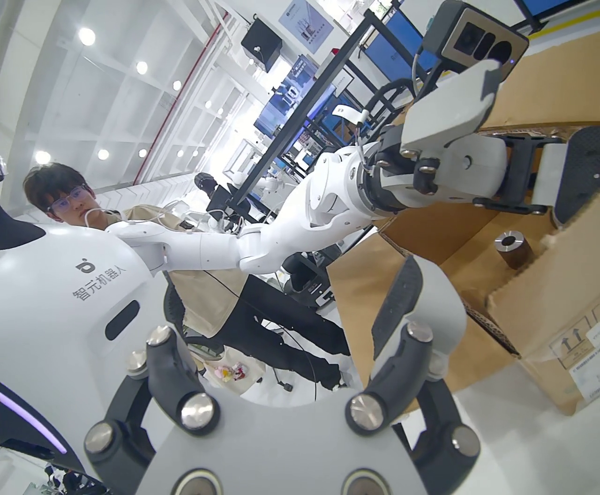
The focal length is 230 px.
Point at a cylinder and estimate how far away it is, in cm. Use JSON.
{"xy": [511, 244], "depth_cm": 30.3}
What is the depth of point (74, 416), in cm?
22.7
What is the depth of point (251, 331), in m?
0.997
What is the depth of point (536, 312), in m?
0.165
